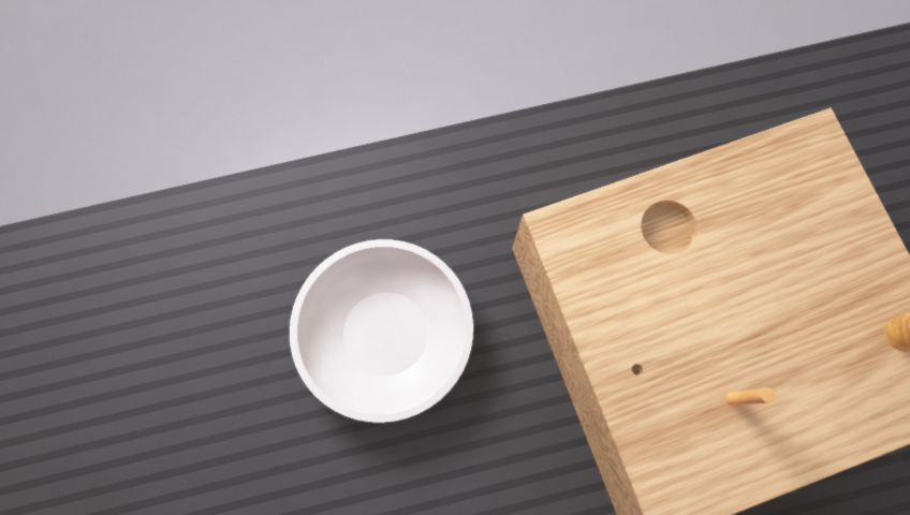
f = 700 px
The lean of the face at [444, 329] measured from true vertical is 61°.
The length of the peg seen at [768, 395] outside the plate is 3.8 cm.
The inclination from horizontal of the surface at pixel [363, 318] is 0°.
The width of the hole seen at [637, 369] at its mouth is 0.5 cm.
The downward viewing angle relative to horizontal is 76°.
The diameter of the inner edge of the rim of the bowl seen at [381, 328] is 8.9 cm.
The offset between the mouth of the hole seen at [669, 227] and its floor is 0.9 cm.
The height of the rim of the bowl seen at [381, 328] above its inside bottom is 2.2 cm.
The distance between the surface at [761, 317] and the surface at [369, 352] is 20.2 cm.
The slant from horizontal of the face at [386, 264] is 39°.
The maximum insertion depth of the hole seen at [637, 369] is 0.5 cm.
